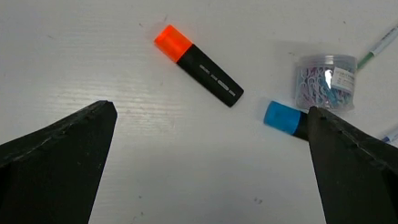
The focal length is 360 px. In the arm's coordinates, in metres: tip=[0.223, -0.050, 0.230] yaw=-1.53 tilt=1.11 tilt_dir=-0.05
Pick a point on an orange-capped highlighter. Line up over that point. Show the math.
Orange-capped highlighter: pixel (197, 64)
Where the gripper would land: (178, 135)
Gap right in the picture ≈ 0.016 m
Gap up in the picture ≈ 0.069 m
Picture right, in the arm's axes = (cos(yaw), sin(yaw)) = (cos(-1.53), sin(-1.53)) = (0.041, -0.999)
Picture up, in the arm's axes = (-sin(yaw), cos(yaw)) = (0.999, 0.041)
Move = gap right · picture right + gap up · picture up = 0.016 · (0.041, -0.999) + 0.069 · (0.999, 0.041) = (0.070, -0.013) m
Target = tip + move = (0.223, -0.050) + (0.070, -0.013) = (0.293, -0.063) m
Distance to move = √(0.070² + (-0.013)²) = 0.071 m
Lined up already (within 0.02 m)? 0.071 ≥ 0.02, so no
